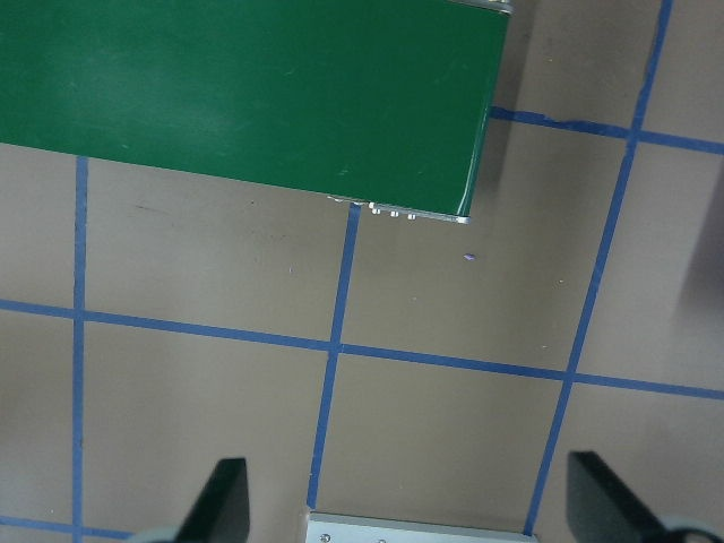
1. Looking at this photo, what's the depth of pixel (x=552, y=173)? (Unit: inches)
18.7
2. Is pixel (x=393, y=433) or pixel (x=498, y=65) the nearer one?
pixel (x=498, y=65)
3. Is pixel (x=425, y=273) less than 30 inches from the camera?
Yep.
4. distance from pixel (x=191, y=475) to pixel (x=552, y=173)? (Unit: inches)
18.4
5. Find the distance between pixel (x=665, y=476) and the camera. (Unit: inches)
22.1
